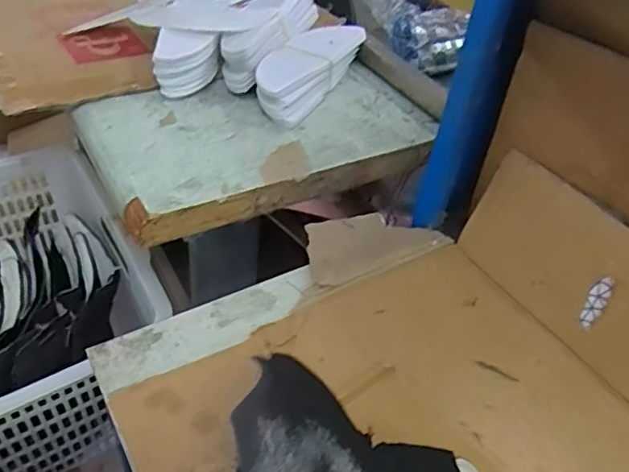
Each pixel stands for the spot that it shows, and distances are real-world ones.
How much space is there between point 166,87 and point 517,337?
0.508 meters

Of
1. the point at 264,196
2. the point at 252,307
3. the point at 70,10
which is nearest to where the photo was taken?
the point at 252,307

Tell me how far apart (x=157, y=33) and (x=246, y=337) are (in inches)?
16.70

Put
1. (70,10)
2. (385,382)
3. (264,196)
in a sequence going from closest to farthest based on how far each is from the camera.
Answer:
(385,382), (264,196), (70,10)

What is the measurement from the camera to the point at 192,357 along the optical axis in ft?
1.715

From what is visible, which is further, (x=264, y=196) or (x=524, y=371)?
(x=264, y=196)

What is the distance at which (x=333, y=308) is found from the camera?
56.7cm

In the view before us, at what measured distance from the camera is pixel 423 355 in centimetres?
53.4

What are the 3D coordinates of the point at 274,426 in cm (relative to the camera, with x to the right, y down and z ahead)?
(-2.5, 11.8, 35.5)

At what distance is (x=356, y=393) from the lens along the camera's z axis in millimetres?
487

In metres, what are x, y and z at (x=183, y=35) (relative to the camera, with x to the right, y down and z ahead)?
(-0.167, -0.254, 0.732)

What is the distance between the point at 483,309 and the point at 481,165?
155mm

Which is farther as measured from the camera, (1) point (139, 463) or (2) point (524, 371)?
(2) point (524, 371)

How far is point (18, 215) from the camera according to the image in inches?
34.25

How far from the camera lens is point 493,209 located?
60.9cm

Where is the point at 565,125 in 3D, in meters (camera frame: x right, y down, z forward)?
(0.237, -0.104, 0.543)

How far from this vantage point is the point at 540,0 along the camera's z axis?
48.9 centimetres

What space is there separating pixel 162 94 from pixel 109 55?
0.135m

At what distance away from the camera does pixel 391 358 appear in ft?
1.729

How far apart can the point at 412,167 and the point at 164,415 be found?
0.426 metres

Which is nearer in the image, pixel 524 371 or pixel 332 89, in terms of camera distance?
pixel 524 371

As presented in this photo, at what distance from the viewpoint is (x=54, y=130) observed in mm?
1395

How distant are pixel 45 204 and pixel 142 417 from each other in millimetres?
547
